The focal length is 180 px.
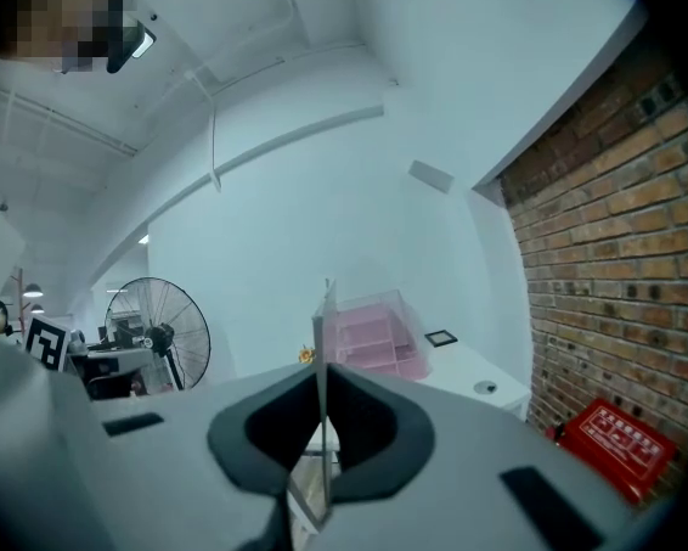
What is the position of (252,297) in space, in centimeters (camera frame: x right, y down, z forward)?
(-54.0, 13.0, 100.6)

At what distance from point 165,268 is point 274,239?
3.521 ft

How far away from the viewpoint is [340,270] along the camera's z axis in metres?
0.940

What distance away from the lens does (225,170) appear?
1051 millimetres

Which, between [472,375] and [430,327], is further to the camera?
[430,327]

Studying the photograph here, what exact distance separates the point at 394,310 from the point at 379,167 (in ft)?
2.531

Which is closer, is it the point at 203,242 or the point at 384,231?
the point at 384,231

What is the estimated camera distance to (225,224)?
1.044 metres

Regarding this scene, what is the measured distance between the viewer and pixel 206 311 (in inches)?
41.58

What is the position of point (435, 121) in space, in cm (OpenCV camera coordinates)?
(47.0, -77.3, 71.5)

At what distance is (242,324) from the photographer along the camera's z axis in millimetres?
1013

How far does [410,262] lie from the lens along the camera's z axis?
35.25 inches

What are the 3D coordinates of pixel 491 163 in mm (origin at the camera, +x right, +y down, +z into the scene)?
(562, -420, 531)

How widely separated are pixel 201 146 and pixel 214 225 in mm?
748

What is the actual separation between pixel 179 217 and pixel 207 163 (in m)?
0.486

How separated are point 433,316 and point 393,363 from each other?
0.438 metres

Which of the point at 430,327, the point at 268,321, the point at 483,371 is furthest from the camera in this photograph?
the point at 268,321

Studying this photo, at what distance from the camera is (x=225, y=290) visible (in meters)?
1.033

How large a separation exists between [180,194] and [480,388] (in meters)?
2.036

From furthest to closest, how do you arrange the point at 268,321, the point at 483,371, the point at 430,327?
1. the point at 268,321
2. the point at 430,327
3. the point at 483,371

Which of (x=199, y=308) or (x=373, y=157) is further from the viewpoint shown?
(x=199, y=308)

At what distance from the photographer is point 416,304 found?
0.887 metres

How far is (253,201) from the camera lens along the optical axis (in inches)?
40.11
